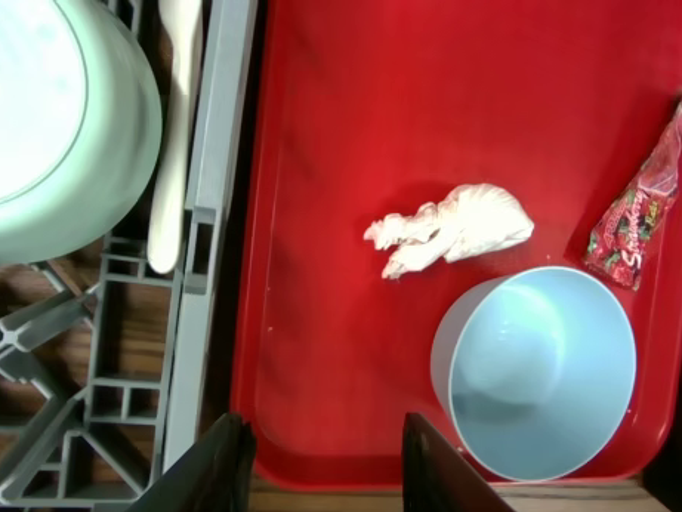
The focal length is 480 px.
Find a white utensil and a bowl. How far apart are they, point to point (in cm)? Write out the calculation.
White utensil: at (164, 244), depth ≈ 20.7 cm
Bowl: at (536, 345), depth ≈ 30.8 cm
Gap across the image ≈ 21.3 cm
Depth gap = 30.8 − 20.7 = 10.1 cm
Distance = √(gap across the image² + depth gap²) = √(21.3² + 10.1²) = 23.6 cm
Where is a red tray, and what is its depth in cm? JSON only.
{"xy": [509, 93], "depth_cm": 29.2}
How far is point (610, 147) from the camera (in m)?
0.313
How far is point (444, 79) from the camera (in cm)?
28.1
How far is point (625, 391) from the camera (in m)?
0.273
